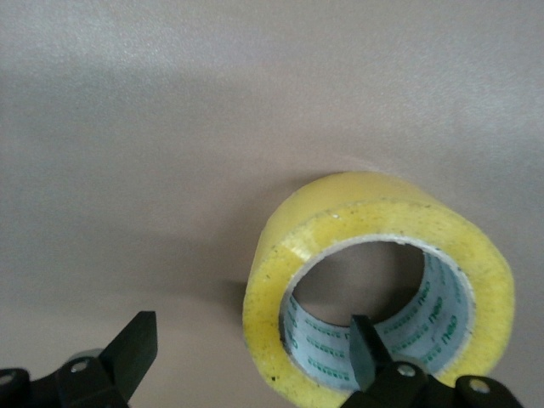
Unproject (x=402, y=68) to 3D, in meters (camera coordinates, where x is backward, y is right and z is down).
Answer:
(-0.147, 0.058, -0.063)

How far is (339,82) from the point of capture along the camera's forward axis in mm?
150

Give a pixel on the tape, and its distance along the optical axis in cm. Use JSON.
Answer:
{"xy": [373, 280], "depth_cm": 18.0}

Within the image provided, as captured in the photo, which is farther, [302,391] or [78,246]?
[78,246]

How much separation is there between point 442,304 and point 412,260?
28 millimetres

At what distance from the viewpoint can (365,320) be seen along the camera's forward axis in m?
0.141

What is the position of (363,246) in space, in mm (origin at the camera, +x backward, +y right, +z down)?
(-174, 47, 20)

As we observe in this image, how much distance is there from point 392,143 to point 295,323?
0.100 meters

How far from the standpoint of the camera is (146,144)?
0.534 ft

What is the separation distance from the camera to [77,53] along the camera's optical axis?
0.152 meters

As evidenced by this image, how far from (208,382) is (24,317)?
11.9 centimetres

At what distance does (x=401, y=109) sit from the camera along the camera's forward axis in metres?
0.153

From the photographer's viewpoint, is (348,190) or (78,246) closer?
(348,190)

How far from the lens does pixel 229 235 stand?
0.577ft

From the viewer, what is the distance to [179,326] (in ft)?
0.637

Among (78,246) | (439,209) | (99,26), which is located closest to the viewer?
(439,209)

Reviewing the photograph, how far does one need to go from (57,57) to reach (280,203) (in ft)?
0.412

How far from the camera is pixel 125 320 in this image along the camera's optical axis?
0.195 meters
